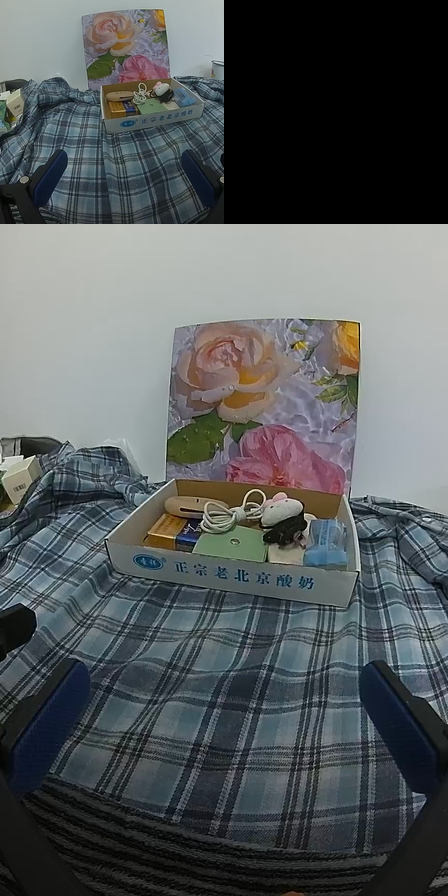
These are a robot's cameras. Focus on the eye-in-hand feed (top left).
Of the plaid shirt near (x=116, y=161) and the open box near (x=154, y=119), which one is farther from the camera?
Probably the open box.

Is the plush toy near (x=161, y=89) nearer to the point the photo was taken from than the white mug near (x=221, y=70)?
yes

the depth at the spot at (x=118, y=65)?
About 46 cm from the camera.

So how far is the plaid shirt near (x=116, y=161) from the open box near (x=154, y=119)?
Roughly 12 cm in a straight line.

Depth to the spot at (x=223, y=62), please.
Estimated at 44 cm.

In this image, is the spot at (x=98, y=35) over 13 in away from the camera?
yes

